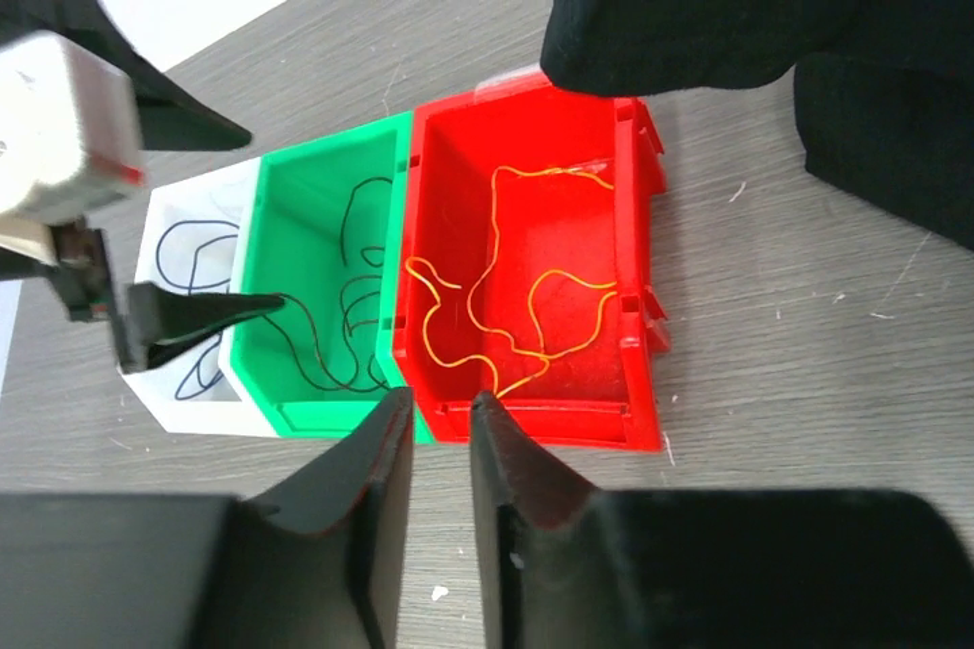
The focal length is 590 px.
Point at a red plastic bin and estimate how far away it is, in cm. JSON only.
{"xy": [522, 125], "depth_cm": 31.4}
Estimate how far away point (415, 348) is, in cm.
29.4
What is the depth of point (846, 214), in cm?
27.5
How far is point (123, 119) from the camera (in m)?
0.17
